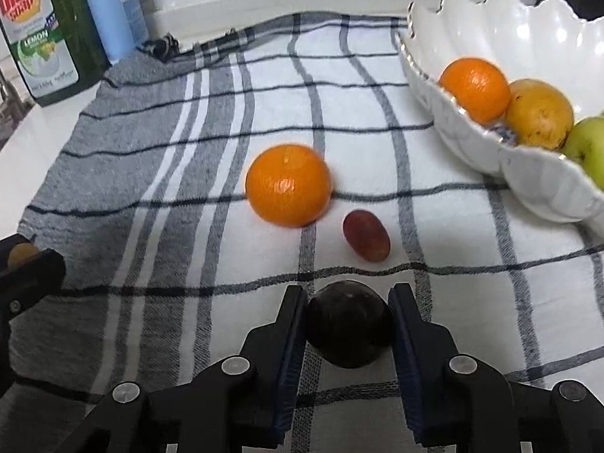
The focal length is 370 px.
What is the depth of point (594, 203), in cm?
13.2
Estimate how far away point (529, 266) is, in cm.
17.6
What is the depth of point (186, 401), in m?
0.06
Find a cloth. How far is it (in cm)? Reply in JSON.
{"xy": [552, 296], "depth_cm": 16.3}
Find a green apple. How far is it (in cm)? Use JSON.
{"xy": [601, 152], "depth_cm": 17.0}
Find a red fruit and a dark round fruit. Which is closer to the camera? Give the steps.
Red fruit: at (366, 235), depth: about 18.0 cm
Dark round fruit: at (349, 323), depth: about 10.4 cm
Depths: 10.4 < 18.0
Answer: dark round fruit
